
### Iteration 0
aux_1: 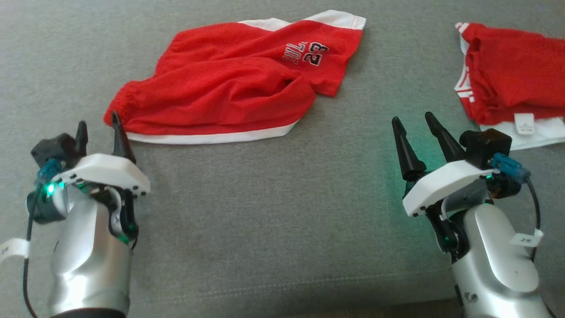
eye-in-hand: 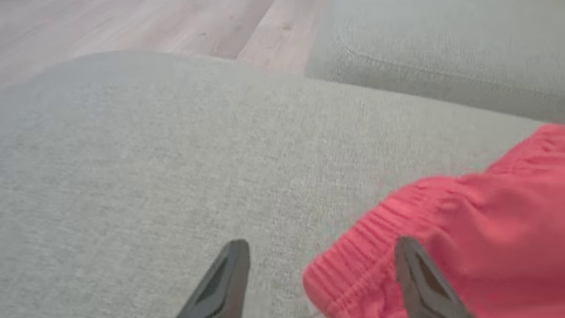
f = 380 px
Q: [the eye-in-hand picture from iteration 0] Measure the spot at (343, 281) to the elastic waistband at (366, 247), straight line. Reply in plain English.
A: The distance from the spot at (343, 281) to the elastic waistband at (366, 247) is 0.015m.

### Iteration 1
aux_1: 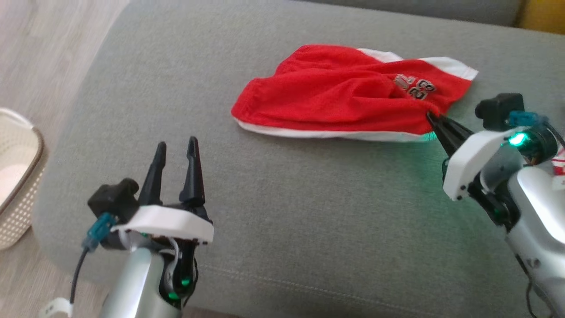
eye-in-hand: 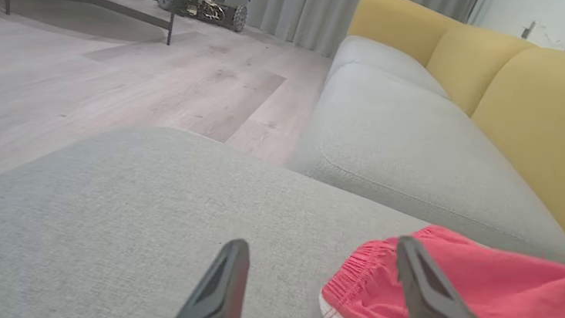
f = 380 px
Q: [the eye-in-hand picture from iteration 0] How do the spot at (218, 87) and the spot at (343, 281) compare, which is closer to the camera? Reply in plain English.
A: Of the spot at (218, 87) and the spot at (343, 281), the one in front from the camera's view is the spot at (343, 281).
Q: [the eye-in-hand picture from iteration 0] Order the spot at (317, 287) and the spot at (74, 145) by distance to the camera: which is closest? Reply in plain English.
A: Looking at the spot at (317, 287) and the spot at (74, 145), the camera sits closer to the spot at (317, 287).
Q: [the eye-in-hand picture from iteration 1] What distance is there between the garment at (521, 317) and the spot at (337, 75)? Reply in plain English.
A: The Euclidean distance from the garment at (521, 317) to the spot at (337, 75) measures 1.186m.
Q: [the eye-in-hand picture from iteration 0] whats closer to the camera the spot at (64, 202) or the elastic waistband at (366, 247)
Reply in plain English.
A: Depth-wise, of the spot at (64, 202) and the elastic waistband at (366, 247), the nearer is the elastic waistband at (366, 247).
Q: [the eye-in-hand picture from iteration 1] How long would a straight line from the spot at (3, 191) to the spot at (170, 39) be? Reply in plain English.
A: From the spot at (3, 191) to the spot at (170, 39) it is 2.179m.
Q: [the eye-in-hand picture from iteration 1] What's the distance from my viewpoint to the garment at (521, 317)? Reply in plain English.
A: The garment at (521, 317) appears at a camera distance of 0.228m.
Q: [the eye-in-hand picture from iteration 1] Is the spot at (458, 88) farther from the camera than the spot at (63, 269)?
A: yes
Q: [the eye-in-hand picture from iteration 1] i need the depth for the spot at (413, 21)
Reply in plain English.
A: The camera is separated from the spot at (413, 21) by 2.670m.
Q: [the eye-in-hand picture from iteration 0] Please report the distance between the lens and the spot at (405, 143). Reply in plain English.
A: Looking through the camera, the spot at (405, 143) is about 0.243m away.
